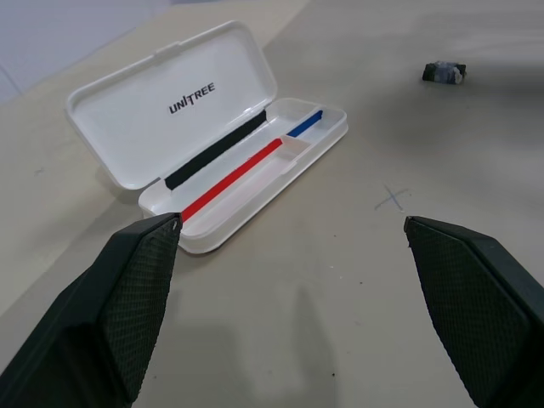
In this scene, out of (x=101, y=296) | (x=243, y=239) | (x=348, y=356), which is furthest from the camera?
(x=243, y=239)

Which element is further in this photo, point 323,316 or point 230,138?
point 230,138

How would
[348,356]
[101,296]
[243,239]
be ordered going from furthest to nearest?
[243,239]
[348,356]
[101,296]

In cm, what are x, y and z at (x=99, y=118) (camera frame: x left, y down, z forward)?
(12.9, -6.5, 25.0)

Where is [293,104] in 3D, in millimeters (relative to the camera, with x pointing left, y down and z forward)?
(-23, -105, 346)

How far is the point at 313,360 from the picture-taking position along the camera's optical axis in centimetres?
18.0

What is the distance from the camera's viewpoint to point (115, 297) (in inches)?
2.45

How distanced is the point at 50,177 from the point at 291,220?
0.28m

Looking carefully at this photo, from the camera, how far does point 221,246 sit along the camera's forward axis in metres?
0.25

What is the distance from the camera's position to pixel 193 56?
28.3 cm

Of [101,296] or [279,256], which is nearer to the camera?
[101,296]

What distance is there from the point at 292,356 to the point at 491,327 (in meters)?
0.14

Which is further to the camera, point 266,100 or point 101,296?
point 266,100

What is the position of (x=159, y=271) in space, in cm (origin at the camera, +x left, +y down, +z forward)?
(2.8, 1.7, 8.4)

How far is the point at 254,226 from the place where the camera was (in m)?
0.26

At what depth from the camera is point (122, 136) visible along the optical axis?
0.871ft

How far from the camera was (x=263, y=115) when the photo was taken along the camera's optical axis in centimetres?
33.8

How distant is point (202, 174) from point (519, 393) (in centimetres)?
27.0

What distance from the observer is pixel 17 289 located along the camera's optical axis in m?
0.26

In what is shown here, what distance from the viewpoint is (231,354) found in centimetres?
19.1

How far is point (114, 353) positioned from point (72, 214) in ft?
0.97

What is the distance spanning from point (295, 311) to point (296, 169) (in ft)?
0.37

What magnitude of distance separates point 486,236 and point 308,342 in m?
0.14
